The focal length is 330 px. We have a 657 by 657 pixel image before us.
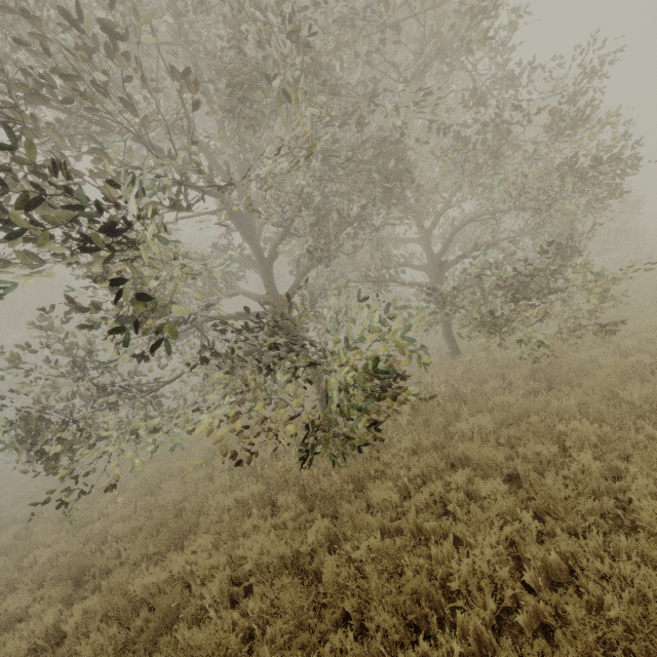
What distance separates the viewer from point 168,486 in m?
10.3

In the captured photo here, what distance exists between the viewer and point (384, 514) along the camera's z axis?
5.34m

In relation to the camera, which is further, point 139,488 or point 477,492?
point 139,488

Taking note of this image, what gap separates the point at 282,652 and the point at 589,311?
820 centimetres

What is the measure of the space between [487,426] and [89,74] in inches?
324

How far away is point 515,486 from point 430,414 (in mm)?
2940

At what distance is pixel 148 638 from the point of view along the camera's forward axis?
4.45 metres

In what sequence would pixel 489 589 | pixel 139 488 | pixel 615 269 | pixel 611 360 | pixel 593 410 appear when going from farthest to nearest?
1. pixel 615 269
2. pixel 139 488
3. pixel 611 360
4. pixel 593 410
5. pixel 489 589

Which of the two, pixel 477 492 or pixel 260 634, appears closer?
pixel 260 634

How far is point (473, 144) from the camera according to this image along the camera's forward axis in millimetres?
8164

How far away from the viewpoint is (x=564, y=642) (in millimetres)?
2965

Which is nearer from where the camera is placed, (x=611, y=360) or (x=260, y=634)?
(x=260, y=634)

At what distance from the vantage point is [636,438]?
5.11 meters

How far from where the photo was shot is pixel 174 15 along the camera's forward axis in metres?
6.55

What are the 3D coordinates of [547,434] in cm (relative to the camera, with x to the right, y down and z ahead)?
(395, 192, 592)

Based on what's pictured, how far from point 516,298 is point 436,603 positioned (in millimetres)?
6759

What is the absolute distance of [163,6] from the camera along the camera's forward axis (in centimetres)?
734

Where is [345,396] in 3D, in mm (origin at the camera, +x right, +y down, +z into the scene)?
(221, 891, 4285)

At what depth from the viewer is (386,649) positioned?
356cm

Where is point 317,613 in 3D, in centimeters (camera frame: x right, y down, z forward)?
(-13, 351, 404)

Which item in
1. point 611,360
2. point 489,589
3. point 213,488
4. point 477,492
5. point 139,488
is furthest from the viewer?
point 139,488

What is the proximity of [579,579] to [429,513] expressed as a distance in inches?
80.0

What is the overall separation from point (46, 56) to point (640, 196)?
84.9 feet
